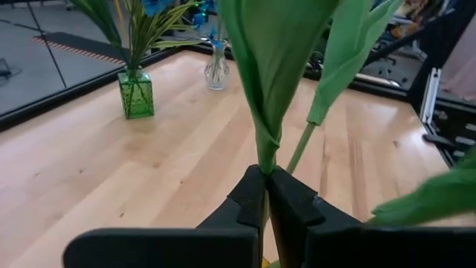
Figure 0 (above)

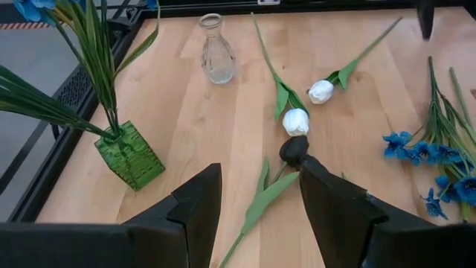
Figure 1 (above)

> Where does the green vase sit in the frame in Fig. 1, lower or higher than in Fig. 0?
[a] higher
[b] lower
b
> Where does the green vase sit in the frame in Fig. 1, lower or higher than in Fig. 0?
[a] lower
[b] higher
a
